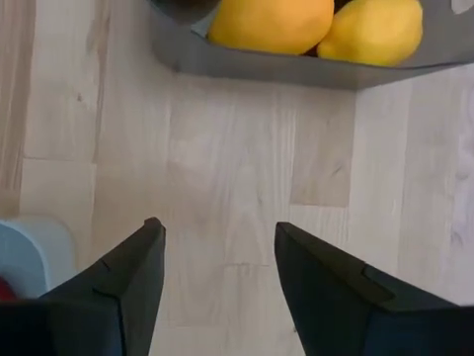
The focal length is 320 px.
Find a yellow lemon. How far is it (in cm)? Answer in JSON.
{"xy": [374, 35], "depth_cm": 18.9}
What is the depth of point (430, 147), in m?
0.254
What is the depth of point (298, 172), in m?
0.237
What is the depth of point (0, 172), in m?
0.205
